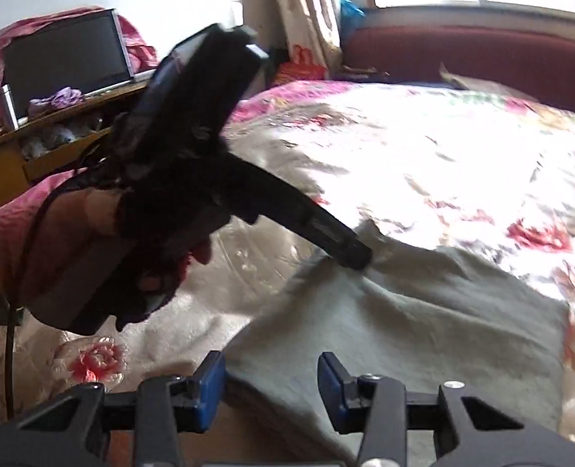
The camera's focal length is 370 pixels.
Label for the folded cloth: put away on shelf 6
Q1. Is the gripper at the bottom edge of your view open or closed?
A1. Open

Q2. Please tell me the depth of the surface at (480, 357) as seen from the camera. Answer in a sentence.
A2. Seen from the camera, the surface at (480, 357) lies at a depth of 0.179 meters.

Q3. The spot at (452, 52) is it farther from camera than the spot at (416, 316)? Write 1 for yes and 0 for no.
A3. 1

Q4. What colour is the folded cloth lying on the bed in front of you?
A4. Greyish green

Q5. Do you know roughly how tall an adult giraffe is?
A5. An adult giraffe is roughly 4.5 to 5.5 metres tall.

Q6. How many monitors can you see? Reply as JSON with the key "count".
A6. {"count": 1}

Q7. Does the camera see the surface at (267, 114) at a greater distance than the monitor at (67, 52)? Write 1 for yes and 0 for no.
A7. 0

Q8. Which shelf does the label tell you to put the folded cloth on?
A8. Shelf 6

